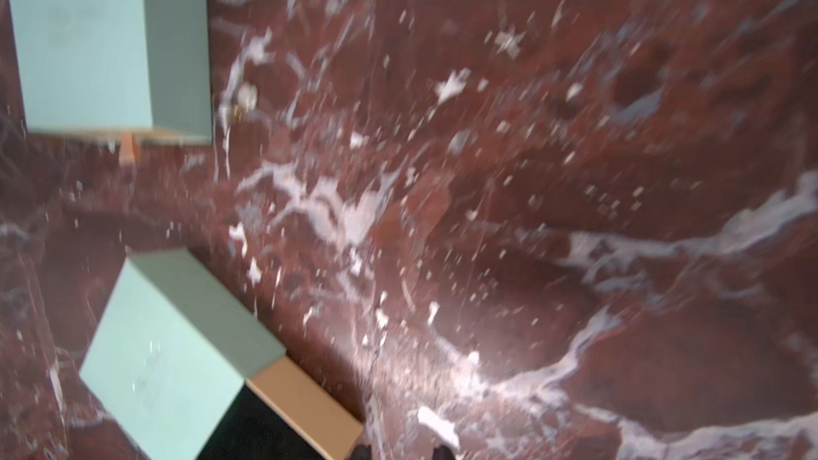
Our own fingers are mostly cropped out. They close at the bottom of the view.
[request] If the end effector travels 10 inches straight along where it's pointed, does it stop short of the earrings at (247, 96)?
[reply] No.
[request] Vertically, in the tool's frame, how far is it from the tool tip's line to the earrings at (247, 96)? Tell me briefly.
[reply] Approximately 3.4 inches up.
